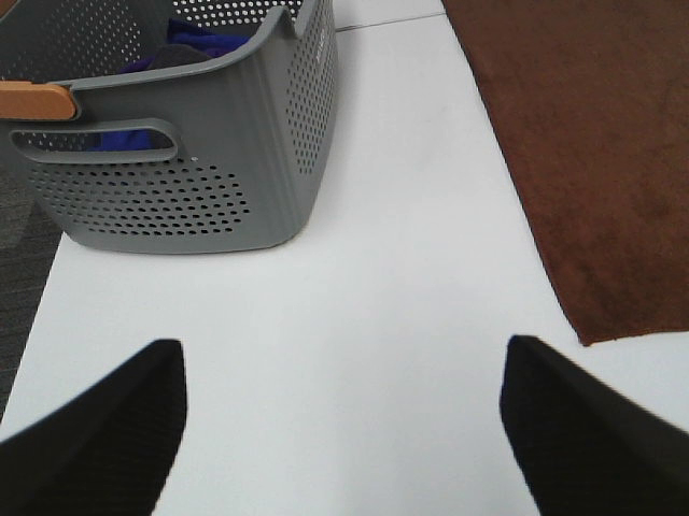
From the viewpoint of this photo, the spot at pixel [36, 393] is 410 mm away.
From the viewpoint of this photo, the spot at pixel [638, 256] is 422 mm away.
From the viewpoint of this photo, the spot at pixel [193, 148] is 353 mm away.
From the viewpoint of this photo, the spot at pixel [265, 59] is 331 mm away.
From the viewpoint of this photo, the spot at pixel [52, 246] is 1315 mm away.
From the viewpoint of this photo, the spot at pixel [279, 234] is 453 mm away.
